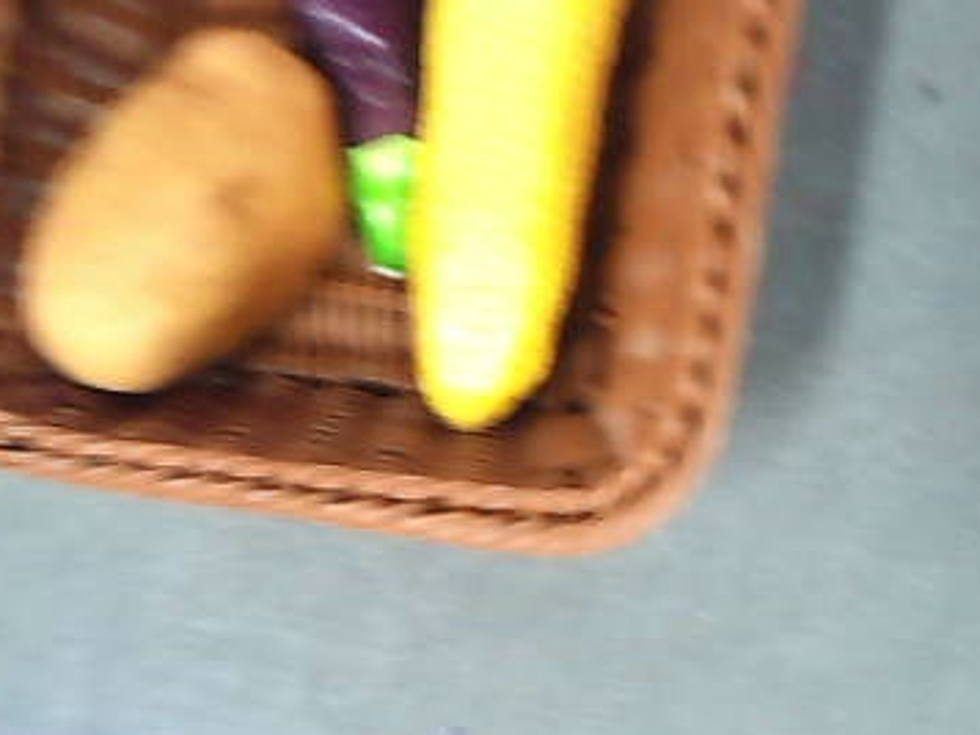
Q: If you ran np.flipud on the photo, which side would the eggplant appear on, left or right? Format: JSON
A: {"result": "left"}
Q: Would cropping away the right half of the photo leave the eggplant in it? Format: JSON
A: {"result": "yes"}
Q: Would a line sliding down from the top of the photo reach the potato before the eggplant? Format: JSON
A: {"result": "no"}
